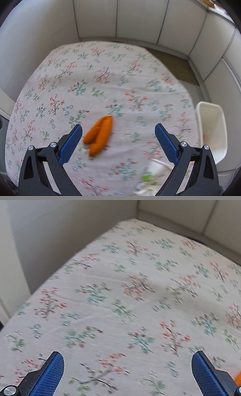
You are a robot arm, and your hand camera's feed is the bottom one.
sensor-to-surface at (193, 259) distance ... 378mm
extra depth of the surface at (151, 314) over the surface at (37, 392) ... 213mm
range delta the surface at (32, 283) minus the surface at (156, 278) ... 131mm
the surface at (37, 392) distance from the surface at (99, 290) ... 237mm
distance from the surface at (193, 259) to the surface at (32, 283) ... 417mm
